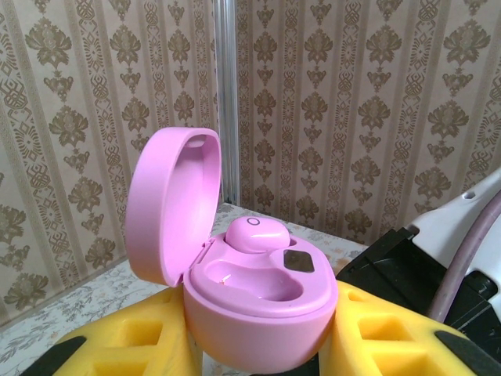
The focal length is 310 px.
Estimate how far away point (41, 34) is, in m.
0.48
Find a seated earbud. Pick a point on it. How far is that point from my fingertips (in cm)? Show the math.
Where the fingertips would meet: at (259, 300), depth ≈ 9.4 cm
Seated earbud: at (254, 233), depth ≈ 9.4 cm
Ahead = object depth − fingertip depth = 9.4 − 9.4 = 0.0 cm
Right of the fingertips ≈ -0.2 cm
Down from the fingertips ≈ -2.0 cm
Total distance = √(ahead² + right² + down²) = √(0.0² + (-0.2)² + (-2.0)²) = 2.0 cm
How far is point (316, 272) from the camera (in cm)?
8.1
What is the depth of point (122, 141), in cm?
64.3
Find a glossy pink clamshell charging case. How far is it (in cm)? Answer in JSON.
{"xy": [259, 301], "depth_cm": 6.4}
